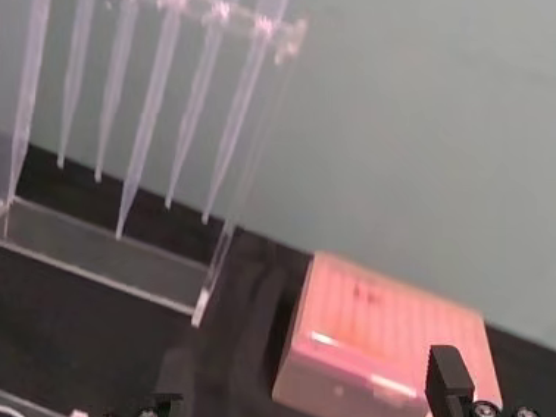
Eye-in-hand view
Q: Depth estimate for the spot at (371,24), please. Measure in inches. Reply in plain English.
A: The range from the camera to the spot at (371,24) is 25.6 inches.
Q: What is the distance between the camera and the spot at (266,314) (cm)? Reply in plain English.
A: The distance between the lens and the spot at (266,314) is 38.1 centimeters.
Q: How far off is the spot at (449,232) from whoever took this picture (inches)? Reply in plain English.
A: From the lens, the spot at (449,232) is about 29.8 inches away.
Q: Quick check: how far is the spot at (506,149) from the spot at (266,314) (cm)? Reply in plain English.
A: The Euclidean distance from the spot at (506,149) to the spot at (266,314) measures 43.8 centimeters.
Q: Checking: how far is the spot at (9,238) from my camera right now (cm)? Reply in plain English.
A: The camera sees the spot at (9,238) at a depth of 36.2 centimeters.
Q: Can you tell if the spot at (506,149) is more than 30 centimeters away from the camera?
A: yes
